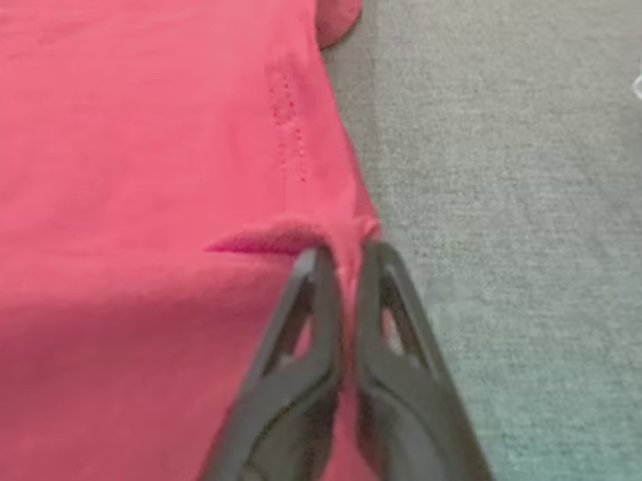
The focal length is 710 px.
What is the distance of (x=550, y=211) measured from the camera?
16.0 cm

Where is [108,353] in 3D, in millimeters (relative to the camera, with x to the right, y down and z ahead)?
(-33, 18, 113)

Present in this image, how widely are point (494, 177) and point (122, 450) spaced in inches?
4.10

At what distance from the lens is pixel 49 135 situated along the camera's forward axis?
0.17m

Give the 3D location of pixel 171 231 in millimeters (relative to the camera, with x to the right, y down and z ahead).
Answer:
(-30, -2, 144)

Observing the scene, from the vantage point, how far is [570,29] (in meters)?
0.22

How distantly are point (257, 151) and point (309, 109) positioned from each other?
0.047ft

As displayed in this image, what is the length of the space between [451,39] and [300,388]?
0.16 meters

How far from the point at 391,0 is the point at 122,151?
114 mm

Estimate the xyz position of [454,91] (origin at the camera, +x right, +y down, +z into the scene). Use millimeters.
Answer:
(37, -41, 193)

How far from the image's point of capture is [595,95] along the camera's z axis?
0.19 metres

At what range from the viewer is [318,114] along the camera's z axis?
15.0cm

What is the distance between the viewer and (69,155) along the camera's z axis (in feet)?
0.54

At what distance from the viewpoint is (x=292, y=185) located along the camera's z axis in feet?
0.47

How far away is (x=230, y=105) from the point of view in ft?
0.55

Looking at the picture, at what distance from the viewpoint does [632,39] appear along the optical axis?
0.22m
